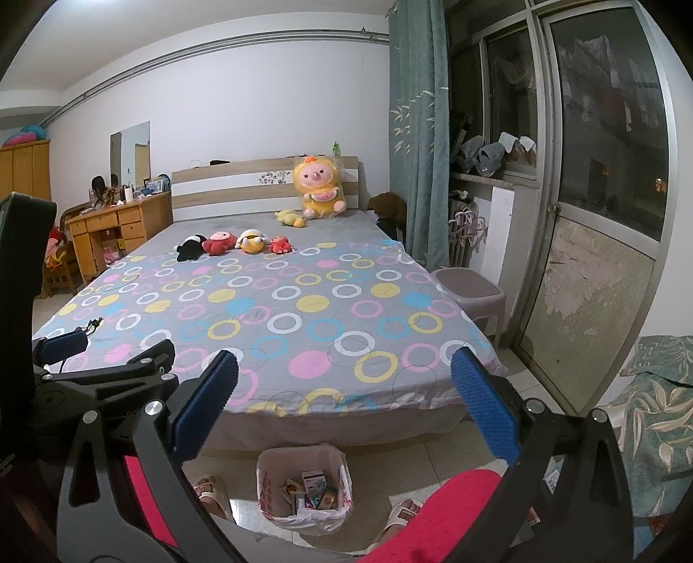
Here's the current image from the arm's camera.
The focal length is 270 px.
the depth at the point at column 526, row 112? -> 98.8 cm
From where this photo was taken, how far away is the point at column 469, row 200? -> 139.0 cm
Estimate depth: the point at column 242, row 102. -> 189.8 cm
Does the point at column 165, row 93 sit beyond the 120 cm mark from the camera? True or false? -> True
